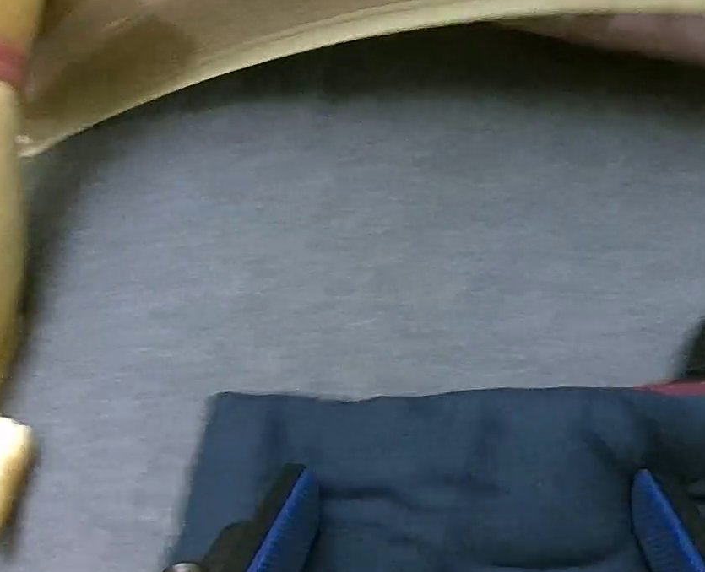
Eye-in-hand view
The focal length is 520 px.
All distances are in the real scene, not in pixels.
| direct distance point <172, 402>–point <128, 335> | 3.8 cm |
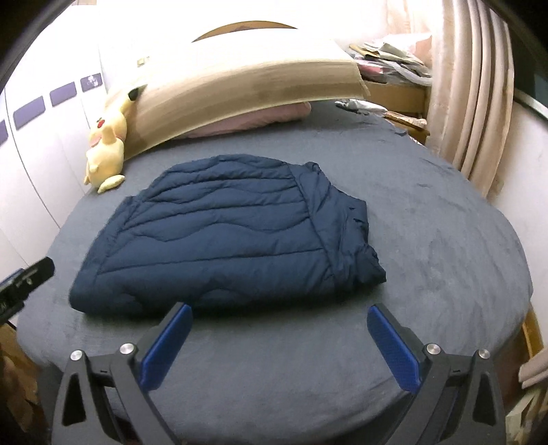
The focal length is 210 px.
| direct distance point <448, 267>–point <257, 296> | 28.4 cm |
